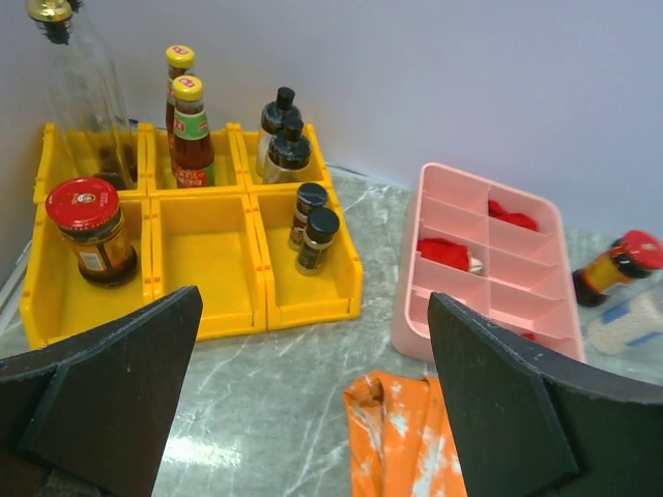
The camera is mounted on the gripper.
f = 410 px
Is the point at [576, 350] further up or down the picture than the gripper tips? down
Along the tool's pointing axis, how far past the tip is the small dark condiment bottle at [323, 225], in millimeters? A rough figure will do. 257 mm
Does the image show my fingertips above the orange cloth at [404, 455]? yes
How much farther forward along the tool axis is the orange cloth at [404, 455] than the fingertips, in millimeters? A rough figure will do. 24 mm
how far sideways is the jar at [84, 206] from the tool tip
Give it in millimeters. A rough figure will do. left by 242 mm
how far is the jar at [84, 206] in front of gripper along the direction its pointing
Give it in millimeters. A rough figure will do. 205 mm
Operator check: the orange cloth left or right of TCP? right
